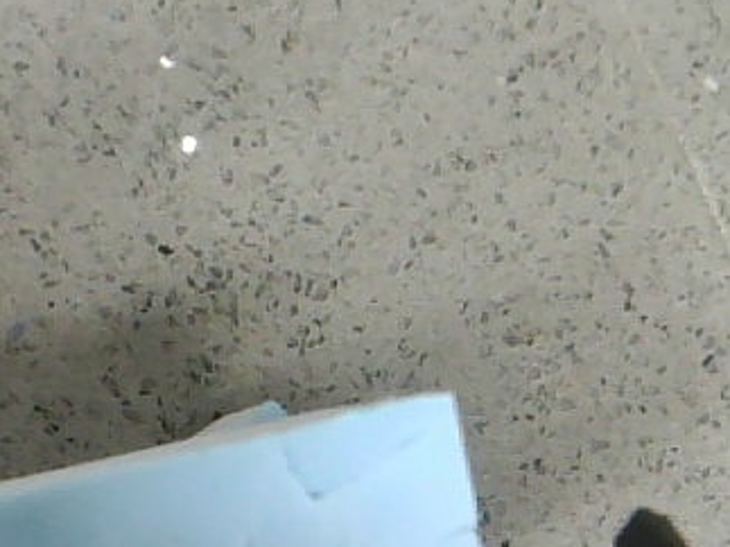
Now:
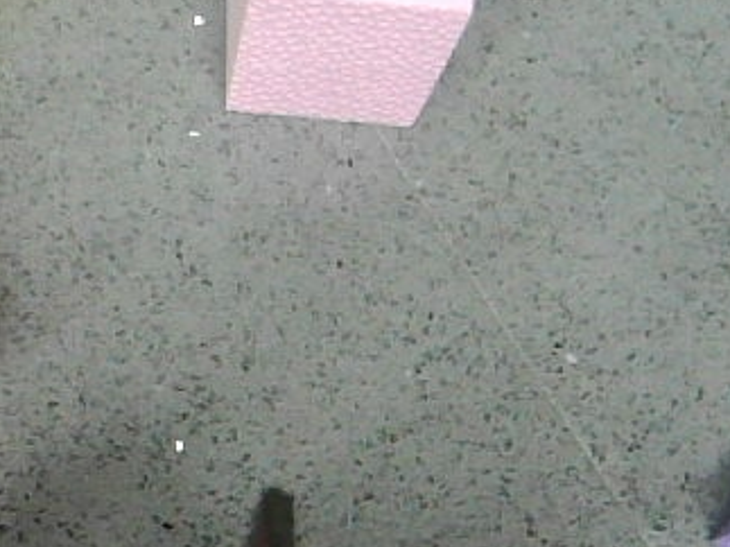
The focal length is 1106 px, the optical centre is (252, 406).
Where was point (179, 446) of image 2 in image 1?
[189, 145]
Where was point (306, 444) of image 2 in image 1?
[356, 161]
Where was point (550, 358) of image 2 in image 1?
[685, 80]
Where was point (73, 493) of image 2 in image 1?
[43, 192]
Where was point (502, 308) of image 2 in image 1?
[633, 6]
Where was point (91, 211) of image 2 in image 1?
out of view
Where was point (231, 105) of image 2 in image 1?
out of view
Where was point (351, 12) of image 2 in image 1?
out of view
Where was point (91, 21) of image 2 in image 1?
out of view
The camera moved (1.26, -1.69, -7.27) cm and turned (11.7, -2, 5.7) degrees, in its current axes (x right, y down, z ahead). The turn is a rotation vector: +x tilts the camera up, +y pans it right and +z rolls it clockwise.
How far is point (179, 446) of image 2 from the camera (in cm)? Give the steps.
Match in image 1: (189, 145)
Lens distortion: small
Without the rotation = (189, 145) rotated by (-11.7, 2, -5.7) degrees = (215, 381)
Parallax in y = 381 - 446 = -65 px
Pixels from centre = 381 - 406 = -25 px
Depth = (focal length × move down - pixels from centre × move ahead) / parallax = (1106 × (-1.69) - (-25) × (-7.27)) / (-65) = (-1869.14 - 181.75) / (-65) = -2050.89 / (-65) = 31.6 cm
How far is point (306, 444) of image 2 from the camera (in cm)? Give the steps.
Match in image 1: (356, 161)
Lens distortion: small
Without the rotation = (356, 161) rotated by (-11.7, 2, -5.7) degrees = (379, 379)
Parallax in x = 379 - 306 = 73 px
Pixels from centre = 379 - 252 = 127 px
Depth = (focal length × move right - pixels from centre × move ahead) / parallax = (1106 × 1.26 - 127 × (-7.27)) / 73 = (1393.56 - (-923.29)) / 73 = 2316.85 / 73 = 31.7 cm
